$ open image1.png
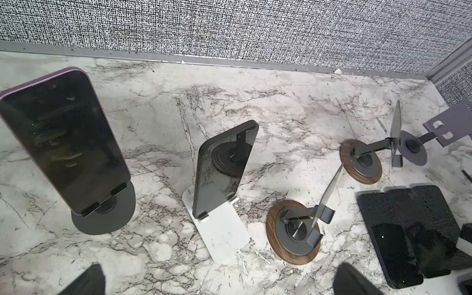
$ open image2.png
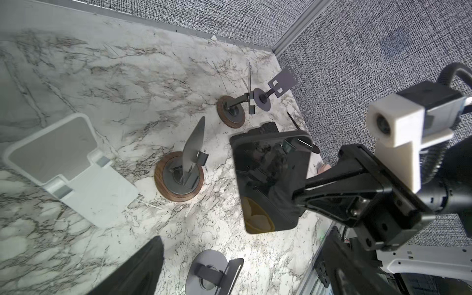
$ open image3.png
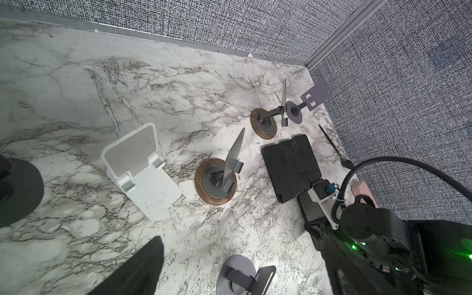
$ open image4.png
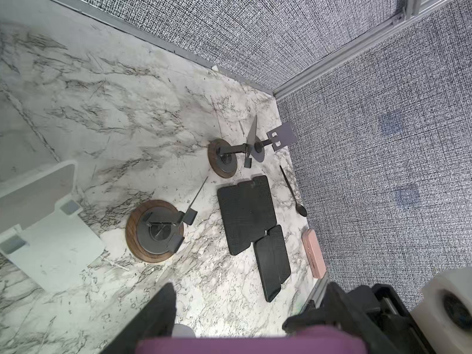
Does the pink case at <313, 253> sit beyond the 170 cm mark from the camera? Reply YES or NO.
NO
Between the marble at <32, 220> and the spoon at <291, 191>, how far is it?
Straight line: 67.0 cm.
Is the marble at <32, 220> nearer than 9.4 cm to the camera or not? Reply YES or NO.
NO
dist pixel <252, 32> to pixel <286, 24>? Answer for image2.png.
Roughly 17.2 cm in a straight line.
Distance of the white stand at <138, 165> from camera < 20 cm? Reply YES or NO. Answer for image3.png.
NO
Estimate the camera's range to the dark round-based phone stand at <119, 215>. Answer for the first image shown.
About 32.3 cm from the camera.
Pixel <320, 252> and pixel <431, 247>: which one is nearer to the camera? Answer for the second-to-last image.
That would be pixel <431, 247>.
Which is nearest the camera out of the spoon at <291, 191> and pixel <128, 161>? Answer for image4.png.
It's pixel <128, 161>.
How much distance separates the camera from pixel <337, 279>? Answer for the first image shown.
Pixel <337, 279> sits about 9.6 cm away.
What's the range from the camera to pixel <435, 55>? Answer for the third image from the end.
Depth: 48.9 cm.
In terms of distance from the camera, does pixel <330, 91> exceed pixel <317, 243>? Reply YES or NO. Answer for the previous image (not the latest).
YES
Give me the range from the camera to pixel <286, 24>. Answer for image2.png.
69.3 cm, roughly.
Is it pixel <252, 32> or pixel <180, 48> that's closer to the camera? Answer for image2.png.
The closer one is pixel <180, 48>.
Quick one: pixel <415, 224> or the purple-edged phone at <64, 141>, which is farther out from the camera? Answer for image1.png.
Farther: pixel <415, 224>
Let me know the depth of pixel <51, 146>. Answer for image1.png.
Looks like 20.4 cm.
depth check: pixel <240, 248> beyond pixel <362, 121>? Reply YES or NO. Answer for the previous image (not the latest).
NO
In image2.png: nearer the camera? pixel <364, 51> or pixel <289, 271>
Pixel <289, 271> is closer.
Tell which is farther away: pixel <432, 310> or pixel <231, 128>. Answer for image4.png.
Pixel <231, 128> lies farther out.
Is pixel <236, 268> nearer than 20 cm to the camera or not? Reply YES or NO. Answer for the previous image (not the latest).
NO
